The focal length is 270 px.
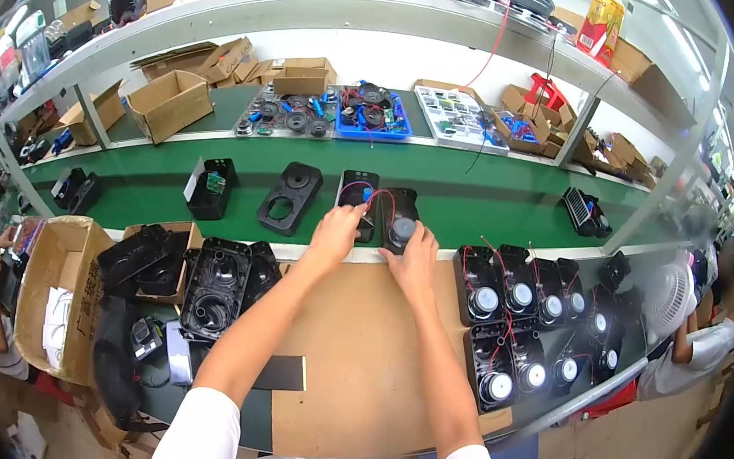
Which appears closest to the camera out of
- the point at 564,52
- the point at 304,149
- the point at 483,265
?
the point at 564,52

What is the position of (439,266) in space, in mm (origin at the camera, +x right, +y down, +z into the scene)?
(163, 84, 592)

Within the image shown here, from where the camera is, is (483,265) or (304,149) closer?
(483,265)

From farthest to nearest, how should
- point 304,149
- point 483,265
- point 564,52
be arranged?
1. point 304,149
2. point 483,265
3. point 564,52

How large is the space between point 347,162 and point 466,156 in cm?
41.5

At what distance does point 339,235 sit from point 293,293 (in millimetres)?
125

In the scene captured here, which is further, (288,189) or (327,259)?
(288,189)

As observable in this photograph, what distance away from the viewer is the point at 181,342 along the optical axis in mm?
374

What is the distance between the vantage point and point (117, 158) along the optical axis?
2.525ft

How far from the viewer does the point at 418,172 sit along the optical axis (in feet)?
2.737

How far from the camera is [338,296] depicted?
0.518 metres

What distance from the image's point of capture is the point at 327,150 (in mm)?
820

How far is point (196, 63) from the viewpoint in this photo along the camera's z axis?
5.666 ft

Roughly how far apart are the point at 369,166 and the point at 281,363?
1.928 ft

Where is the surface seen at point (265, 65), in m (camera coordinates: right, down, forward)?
(-0.878, -1.427, 1.919)

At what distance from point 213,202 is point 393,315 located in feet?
1.614

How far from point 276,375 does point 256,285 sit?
0.194 metres

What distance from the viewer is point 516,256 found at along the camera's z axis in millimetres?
601

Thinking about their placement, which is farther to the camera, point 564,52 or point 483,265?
point 483,265

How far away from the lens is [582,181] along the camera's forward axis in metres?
1.021

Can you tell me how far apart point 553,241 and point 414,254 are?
0.789 meters

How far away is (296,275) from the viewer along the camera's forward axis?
15.64 inches

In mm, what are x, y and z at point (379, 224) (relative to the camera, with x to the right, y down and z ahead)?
(30, -11, 621)
